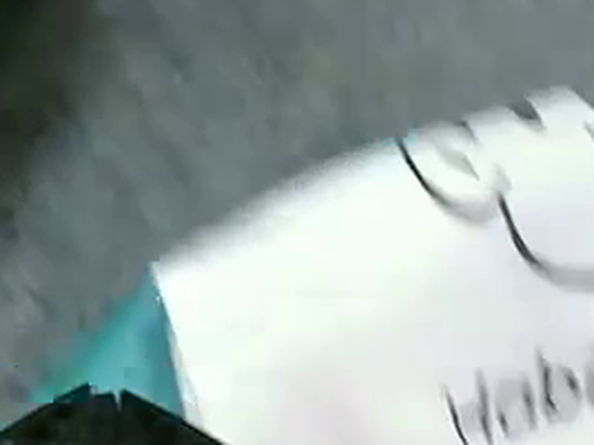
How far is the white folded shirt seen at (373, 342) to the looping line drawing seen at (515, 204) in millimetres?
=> 54 mm.
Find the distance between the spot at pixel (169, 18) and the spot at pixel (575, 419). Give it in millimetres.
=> 153 mm.
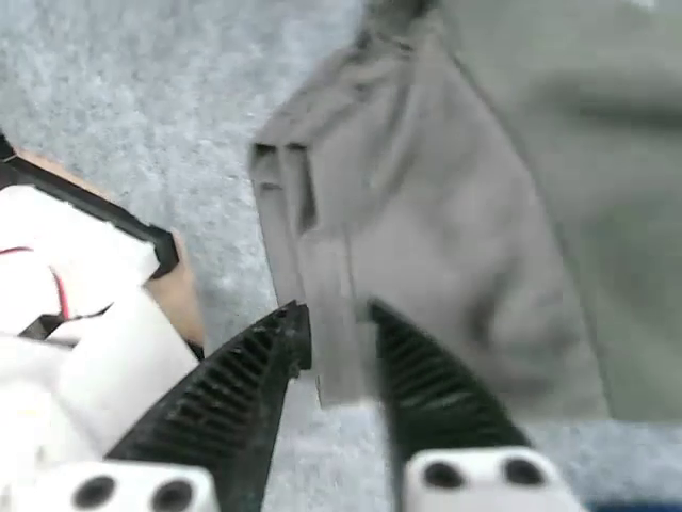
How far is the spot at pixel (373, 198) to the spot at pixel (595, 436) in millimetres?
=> 133 mm.
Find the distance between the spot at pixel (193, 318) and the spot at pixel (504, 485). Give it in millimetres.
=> 141 mm.
